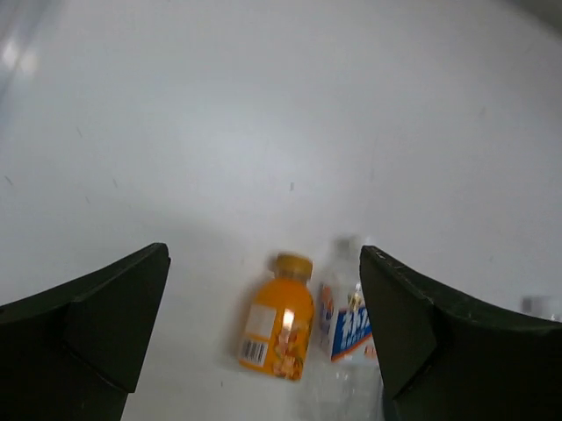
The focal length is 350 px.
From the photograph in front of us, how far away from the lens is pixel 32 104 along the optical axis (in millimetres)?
314

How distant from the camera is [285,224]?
0.377 m

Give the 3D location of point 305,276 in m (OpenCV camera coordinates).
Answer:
(0.030, 0.062, 0.341)

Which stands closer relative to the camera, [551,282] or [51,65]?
[51,65]

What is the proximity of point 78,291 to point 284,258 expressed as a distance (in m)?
0.259

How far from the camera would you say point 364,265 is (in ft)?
0.458

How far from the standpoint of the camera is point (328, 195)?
15.40 inches

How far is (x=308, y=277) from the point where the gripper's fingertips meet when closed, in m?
0.209

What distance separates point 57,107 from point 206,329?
0.849ft

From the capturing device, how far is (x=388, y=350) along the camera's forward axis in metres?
0.111

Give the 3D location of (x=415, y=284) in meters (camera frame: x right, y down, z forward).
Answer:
(0.040, 0.020, 0.097)

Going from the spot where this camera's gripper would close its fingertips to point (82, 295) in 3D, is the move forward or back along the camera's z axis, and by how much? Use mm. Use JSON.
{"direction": "back", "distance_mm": 61}

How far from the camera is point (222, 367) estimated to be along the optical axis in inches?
14.09

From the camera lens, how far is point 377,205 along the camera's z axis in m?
0.408

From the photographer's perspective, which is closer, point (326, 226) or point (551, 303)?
point (326, 226)

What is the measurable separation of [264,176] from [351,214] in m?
0.111

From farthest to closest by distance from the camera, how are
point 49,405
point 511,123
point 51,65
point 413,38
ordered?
1. point 511,123
2. point 413,38
3. point 51,65
4. point 49,405

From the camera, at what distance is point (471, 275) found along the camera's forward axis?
44.3 cm

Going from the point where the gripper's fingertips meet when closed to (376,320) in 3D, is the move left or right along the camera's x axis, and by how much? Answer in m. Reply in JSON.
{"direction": "right", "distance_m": 0.042}

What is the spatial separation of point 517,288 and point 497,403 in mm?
502

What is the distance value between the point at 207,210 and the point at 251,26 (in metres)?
0.204

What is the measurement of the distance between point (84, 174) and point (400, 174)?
1.134 ft

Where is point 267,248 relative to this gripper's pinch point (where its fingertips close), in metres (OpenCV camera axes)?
(-0.002, 0.021, 0.222)

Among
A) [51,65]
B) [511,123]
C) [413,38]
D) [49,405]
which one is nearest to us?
[49,405]

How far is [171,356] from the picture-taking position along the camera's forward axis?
345 mm

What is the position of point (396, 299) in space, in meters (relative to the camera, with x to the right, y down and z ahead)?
(0.036, 0.026, 0.102)
